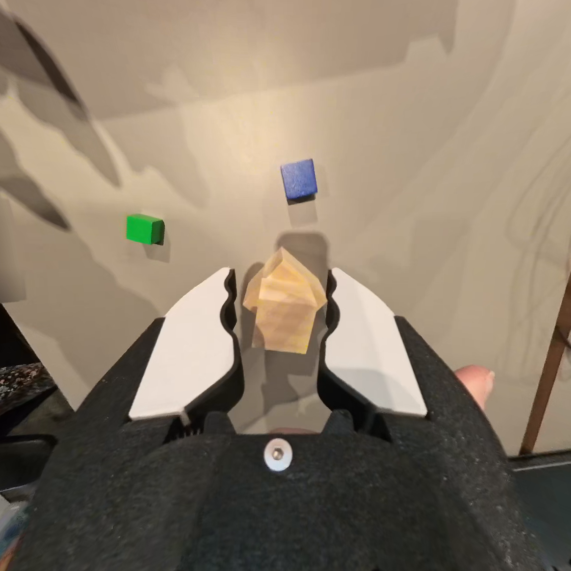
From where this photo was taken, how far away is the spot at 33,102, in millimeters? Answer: about 182 millimeters
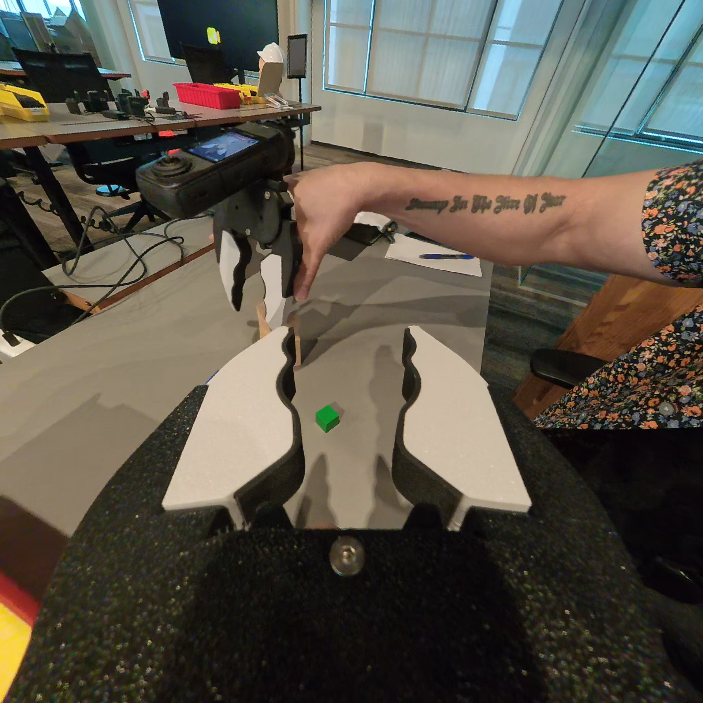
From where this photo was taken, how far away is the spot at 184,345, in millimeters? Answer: about 431 millimeters
